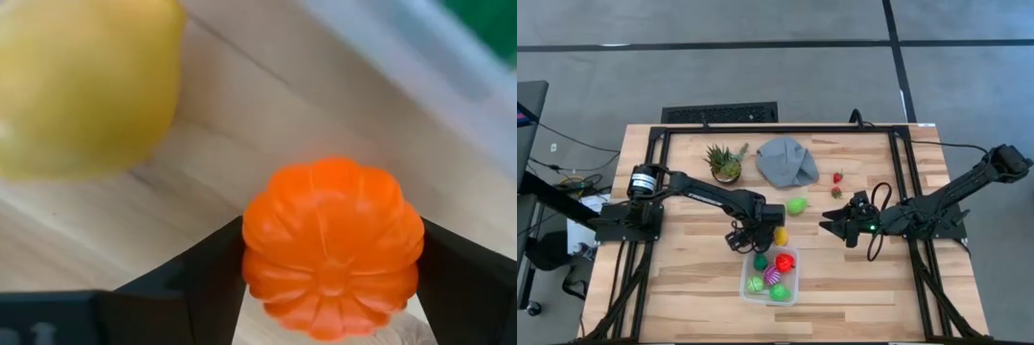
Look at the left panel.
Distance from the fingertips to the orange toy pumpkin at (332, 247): 3 cm.
